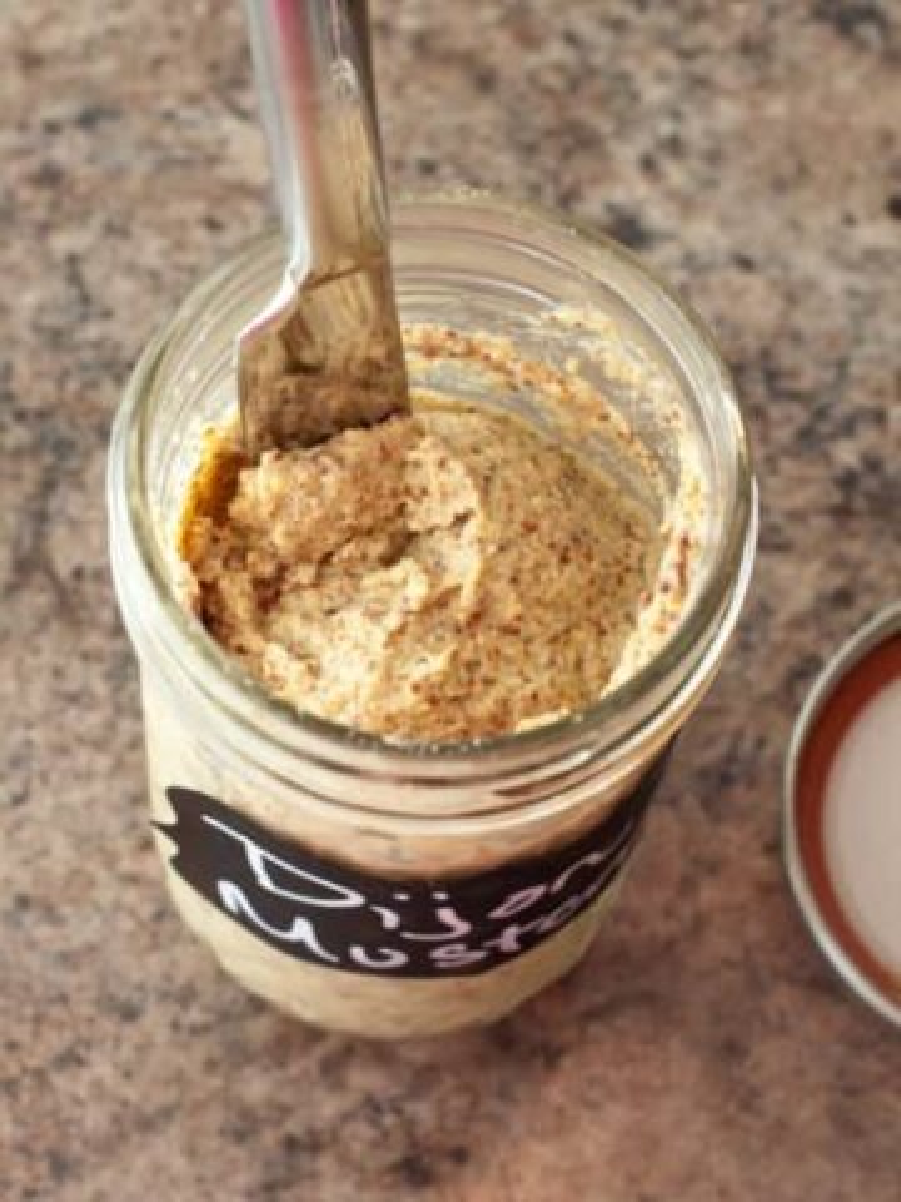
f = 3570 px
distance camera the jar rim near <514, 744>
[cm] 45.2 cm.
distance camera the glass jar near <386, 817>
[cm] 46.5 cm.
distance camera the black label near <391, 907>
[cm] 49.0 cm.
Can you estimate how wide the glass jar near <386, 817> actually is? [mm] 79 mm.
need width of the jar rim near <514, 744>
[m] 0.083 m.
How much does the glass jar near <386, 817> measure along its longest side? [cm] 11.5 cm.
